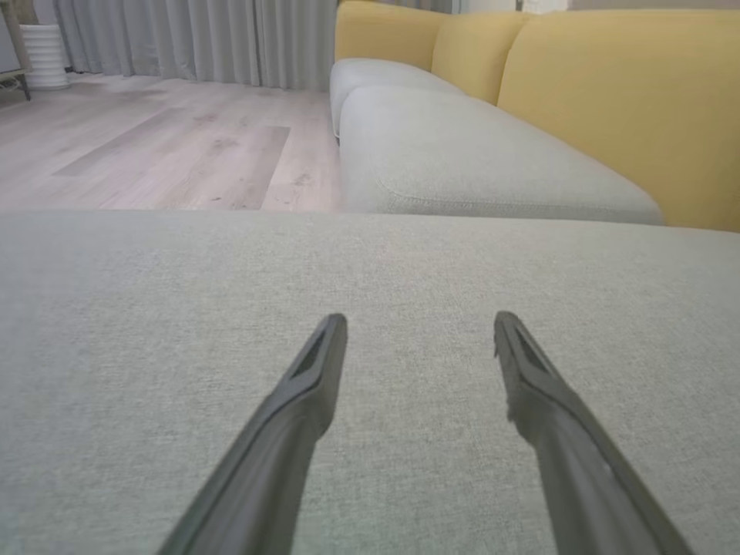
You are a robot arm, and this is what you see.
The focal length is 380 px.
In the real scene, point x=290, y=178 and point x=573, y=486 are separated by 156.0 cm, point to point.
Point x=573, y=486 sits 5.7 cm from the camera.
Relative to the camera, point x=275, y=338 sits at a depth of 22.1 cm.
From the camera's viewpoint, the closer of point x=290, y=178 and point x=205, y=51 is point x=290, y=178.
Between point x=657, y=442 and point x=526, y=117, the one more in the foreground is point x=657, y=442.
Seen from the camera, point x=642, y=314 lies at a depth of 25.0 cm.
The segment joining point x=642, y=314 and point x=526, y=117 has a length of 118.1 cm.
